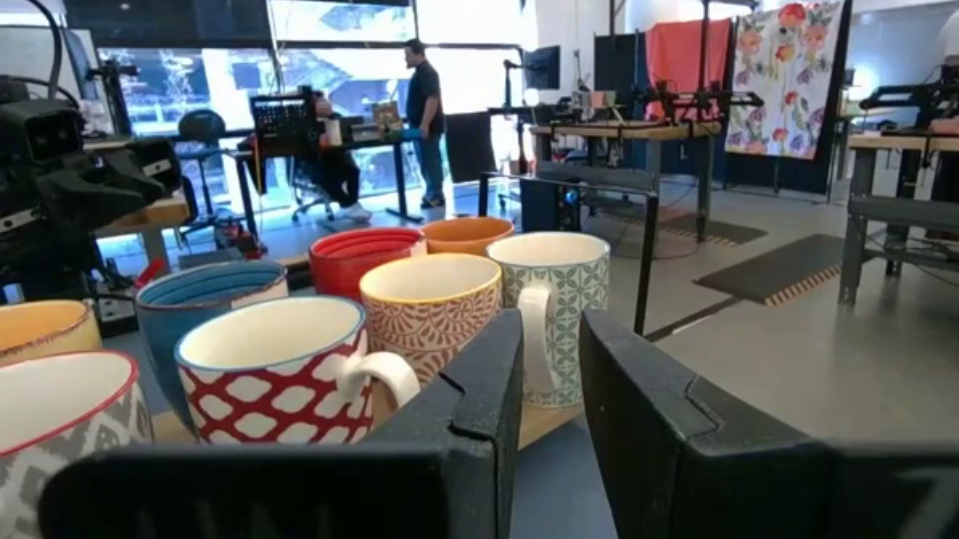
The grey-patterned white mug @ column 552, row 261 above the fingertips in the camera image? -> Yes.
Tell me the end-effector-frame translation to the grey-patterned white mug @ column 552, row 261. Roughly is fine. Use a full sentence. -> The fingertips will meet the grey-patterned white mug @ column 552, row 261 after a gripper-frame move of 2 centimeters right, 7 centimeters down and 23 centimeters forward.
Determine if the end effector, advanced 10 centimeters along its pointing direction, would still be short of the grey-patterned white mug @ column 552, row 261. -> yes
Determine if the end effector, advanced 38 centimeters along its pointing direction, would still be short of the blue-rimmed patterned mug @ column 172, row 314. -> no
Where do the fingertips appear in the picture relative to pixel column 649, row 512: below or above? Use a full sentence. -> In the picture, the fingertips are above pixel column 649, row 512.
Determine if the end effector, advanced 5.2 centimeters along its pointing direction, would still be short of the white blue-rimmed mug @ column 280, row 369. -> yes
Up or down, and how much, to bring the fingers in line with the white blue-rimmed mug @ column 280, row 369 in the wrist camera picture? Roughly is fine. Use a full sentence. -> The up/down move of the end effector in its own frame that lines it up with the white blue-rimmed mug @ column 280, row 369 is 7 centimeters down.
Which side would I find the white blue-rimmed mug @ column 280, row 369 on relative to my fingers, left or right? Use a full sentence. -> With respect to the fingers, the white blue-rimmed mug @ column 280, row 369 is located on the left.
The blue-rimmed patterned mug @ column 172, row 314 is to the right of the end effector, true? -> no
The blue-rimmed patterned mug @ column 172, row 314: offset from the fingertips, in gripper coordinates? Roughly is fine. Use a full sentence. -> Measured from the fingertips in the tool frame, the blue-rimmed patterned mug @ column 172, row 314 lies 21 centimeters left, 8 centimeters down and 17 centimeters forward.
